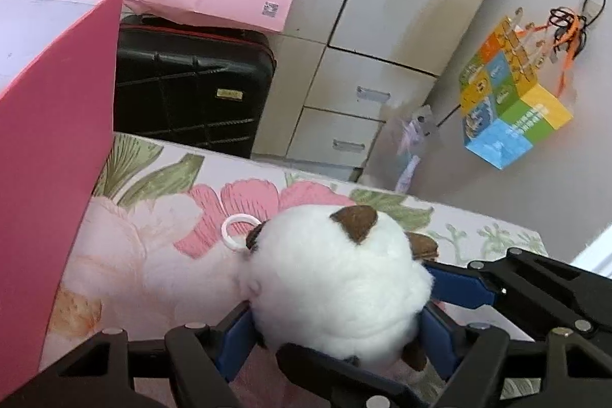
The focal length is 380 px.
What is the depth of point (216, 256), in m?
0.196
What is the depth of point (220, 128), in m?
0.693
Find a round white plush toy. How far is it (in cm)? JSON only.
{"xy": [336, 282], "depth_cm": 13.0}
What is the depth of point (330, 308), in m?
0.127
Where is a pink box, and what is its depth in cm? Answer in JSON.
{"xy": [33, 102], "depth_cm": 9.0}
